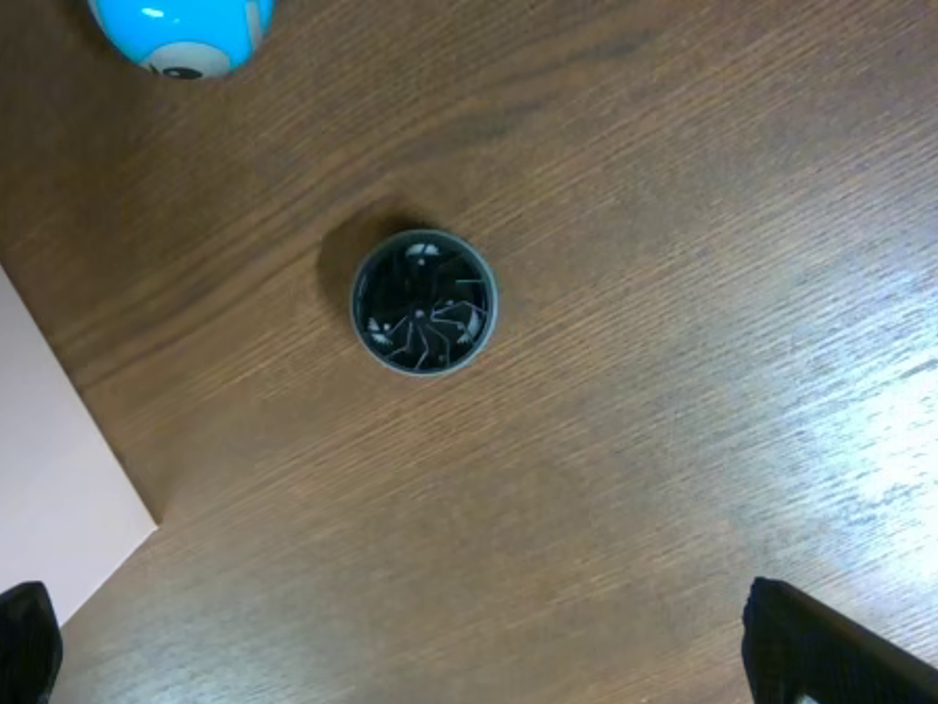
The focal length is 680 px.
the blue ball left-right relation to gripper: left
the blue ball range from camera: 0.20 meters
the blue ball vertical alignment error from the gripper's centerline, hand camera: 0.08 meters up
